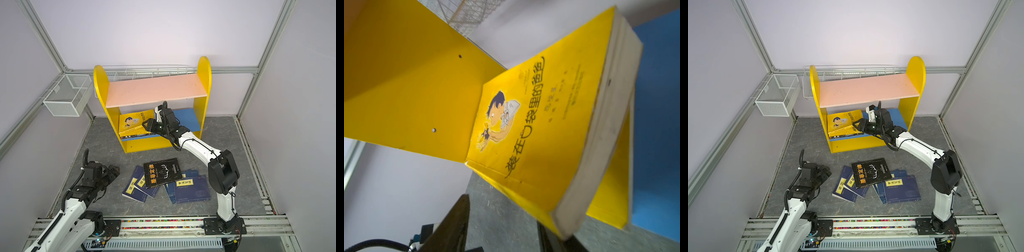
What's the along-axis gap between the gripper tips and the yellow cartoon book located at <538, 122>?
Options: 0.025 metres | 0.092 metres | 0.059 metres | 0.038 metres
0.025 metres
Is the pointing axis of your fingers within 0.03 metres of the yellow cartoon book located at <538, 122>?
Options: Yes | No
No
